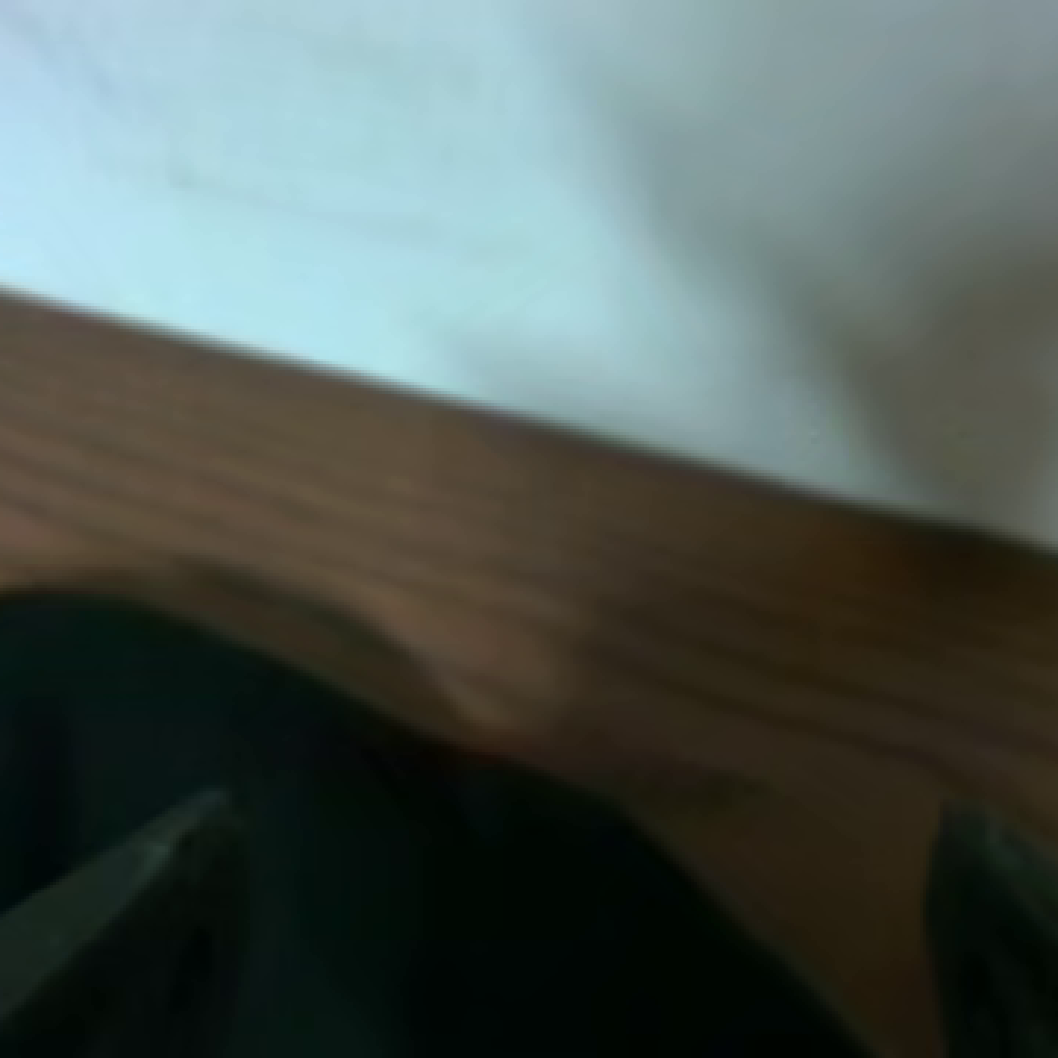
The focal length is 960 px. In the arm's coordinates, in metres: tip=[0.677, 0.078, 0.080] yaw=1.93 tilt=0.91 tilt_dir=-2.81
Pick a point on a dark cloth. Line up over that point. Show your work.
Dark cloth: pixel (474, 921)
Going straight down, the gripper lands at: (574, 934)
Gap right in the image ≈ -0.017 m
Gap up in the image ≈ 0.002 m
Image right, in the arm's axes = (cos(yaw), sin(yaw)) = (cos(1.93), sin(1.93)) = (-0.352, 0.936)
Image up, in the arm's axes = (-sin(yaw), cos(yaw)) = (-0.936, -0.352)
Move = gap right * image right + gap up * image up = -0.017 * (-0.352, 0.936) + 0.002 * (-0.936, -0.352) = (0.004, -0.017) m
New position = tip + move = (0.677, 0.078) + (0.004, -0.017) = (0.681, 0.061) m
Distance to move = sqrt(0.004^2 + (-0.017)^2) = 0.017 m
Lined up before the move (within 0.02 m)? 0.017 < 0.02, so yes
